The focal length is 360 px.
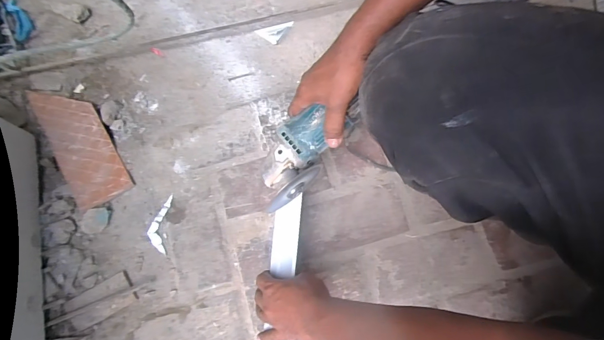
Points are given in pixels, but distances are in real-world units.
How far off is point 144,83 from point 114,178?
0.21 meters

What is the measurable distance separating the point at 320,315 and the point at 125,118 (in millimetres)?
543

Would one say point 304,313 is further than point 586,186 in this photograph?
Yes

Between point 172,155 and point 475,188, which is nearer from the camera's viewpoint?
point 475,188

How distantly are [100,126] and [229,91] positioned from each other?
0.25 metres

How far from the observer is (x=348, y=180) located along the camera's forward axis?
639mm

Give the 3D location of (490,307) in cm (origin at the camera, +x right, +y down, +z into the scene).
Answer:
(30.4, 22.2, 57.7)

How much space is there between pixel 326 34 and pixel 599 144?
1.863ft

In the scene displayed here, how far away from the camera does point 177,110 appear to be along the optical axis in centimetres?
71.0

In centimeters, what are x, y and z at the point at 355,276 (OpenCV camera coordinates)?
(9.0, 17.9, 59.9)

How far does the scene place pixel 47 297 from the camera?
589mm

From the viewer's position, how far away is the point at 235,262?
61.6 centimetres

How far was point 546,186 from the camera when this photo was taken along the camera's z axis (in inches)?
10.47

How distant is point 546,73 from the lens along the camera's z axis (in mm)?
239

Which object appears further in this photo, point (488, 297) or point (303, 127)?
point (488, 297)

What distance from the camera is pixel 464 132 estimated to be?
0.835 feet

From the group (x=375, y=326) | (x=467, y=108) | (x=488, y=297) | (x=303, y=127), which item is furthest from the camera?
(x=488, y=297)

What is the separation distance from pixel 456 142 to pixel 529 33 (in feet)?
0.29

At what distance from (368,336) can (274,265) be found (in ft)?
0.89

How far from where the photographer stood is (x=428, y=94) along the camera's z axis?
25.1 centimetres

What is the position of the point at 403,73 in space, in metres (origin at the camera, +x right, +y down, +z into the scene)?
(0.074, -0.070, 0.260)

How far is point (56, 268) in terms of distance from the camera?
0.61m

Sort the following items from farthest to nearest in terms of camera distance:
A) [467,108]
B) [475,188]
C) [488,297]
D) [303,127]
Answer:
[488,297]
[303,127]
[475,188]
[467,108]
